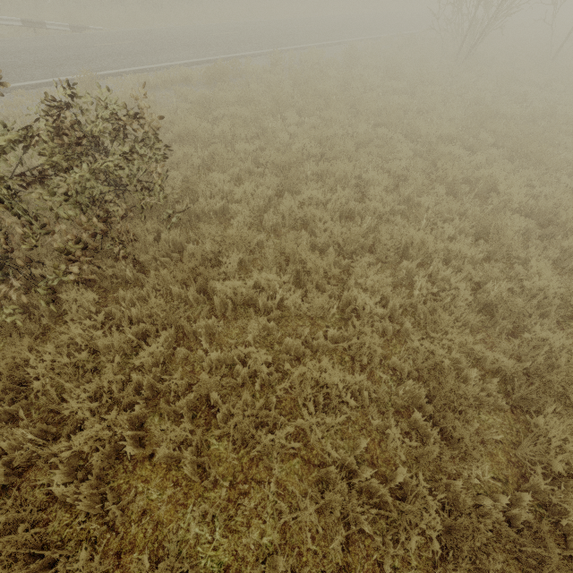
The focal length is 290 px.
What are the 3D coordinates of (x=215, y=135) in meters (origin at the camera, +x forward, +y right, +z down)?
(7.58, -1.88, -3.99)

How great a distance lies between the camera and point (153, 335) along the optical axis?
3.85m

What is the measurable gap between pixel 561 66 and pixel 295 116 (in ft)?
47.9

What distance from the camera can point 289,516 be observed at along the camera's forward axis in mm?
2600

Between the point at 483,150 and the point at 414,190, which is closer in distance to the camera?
the point at 414,190

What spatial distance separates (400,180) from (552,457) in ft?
19.4

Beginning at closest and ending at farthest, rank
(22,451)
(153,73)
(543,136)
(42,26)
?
(22,451)
(543,136)
(153,73)
(42,26)

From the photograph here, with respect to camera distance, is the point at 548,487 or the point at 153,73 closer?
the point at 548,487

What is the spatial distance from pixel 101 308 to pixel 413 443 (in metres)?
4.27

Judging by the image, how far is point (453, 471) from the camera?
3.09 meters

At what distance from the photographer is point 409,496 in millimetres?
2857

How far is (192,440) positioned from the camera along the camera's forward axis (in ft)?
9.98

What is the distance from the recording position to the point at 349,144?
22.8ft

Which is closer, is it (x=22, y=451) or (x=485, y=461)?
(x=22, y=451)

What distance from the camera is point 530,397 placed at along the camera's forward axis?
137 inches

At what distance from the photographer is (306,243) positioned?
17.0ft

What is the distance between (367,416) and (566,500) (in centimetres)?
194

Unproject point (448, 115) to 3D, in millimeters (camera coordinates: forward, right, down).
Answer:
(9234, 5238, -5497)

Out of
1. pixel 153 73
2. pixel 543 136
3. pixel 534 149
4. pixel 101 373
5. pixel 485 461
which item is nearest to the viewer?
pixel 485 461

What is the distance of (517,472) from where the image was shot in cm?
318

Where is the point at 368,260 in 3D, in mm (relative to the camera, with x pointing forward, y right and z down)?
(4766, 1363, -424)

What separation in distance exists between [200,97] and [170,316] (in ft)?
26.9

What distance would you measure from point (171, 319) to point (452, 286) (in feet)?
14.0
